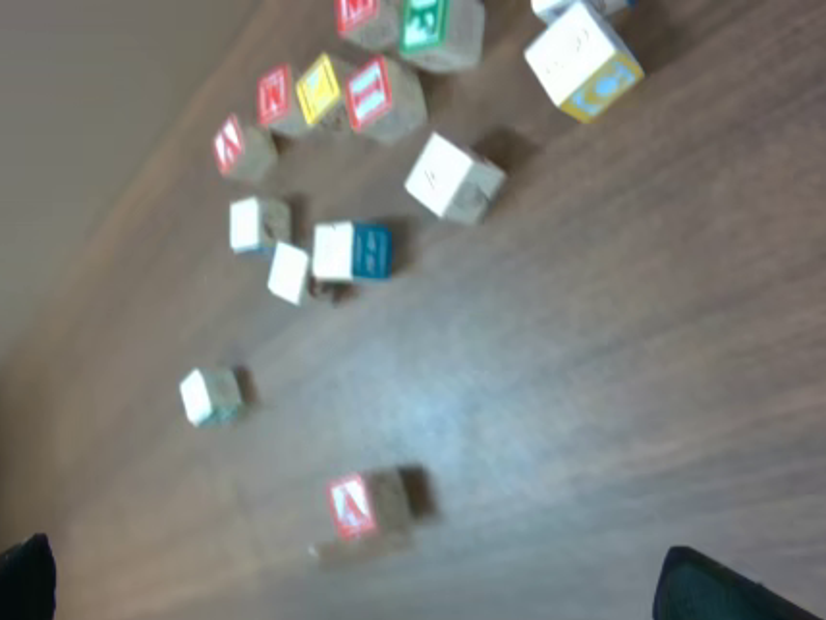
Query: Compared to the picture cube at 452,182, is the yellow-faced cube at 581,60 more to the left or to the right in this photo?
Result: right
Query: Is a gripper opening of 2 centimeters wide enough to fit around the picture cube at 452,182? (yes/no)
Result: No
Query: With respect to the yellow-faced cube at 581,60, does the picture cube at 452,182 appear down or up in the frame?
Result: down
